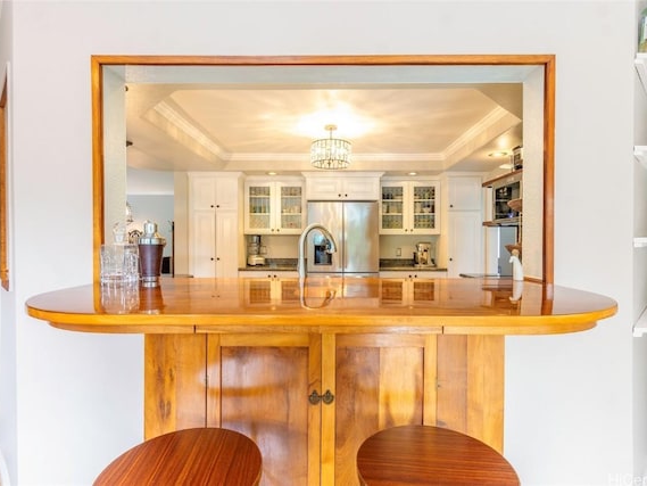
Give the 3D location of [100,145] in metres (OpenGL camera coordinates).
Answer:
(-0.88, 0.39, -1.43)

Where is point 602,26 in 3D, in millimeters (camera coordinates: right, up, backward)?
(1093, 847, -1337)

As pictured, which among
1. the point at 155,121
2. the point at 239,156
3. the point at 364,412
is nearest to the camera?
the point at 364,412

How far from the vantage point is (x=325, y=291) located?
48.8 inches

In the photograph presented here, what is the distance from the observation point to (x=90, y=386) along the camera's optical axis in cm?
143

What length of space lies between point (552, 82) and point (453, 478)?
142cm

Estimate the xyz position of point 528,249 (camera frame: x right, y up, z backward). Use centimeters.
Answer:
(88, -3, -147)

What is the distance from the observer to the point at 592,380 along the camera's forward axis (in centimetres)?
134

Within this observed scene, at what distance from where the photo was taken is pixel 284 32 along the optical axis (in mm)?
1409

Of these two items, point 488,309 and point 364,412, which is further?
point 364,412

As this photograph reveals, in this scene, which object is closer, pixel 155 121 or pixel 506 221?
pixel 506 221

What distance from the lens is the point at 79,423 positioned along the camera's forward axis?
1.42 m

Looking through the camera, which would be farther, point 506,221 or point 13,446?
point 506,221

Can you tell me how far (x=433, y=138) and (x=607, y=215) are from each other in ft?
8.25

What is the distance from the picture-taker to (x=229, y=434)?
103 cm

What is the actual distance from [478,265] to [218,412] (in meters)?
3.92

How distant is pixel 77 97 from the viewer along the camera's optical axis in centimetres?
143

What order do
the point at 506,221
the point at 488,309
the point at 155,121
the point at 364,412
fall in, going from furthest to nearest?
the point at 155,121 → the point at 506,221 → the point at 364,412 → the point at 488,309

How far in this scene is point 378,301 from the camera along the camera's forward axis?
3.44 feet

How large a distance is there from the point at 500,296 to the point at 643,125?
3.96 ft

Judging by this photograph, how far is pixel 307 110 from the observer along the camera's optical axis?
2961 millimetres

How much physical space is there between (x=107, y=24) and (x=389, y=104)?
1962 mm

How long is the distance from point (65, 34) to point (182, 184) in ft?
10.3
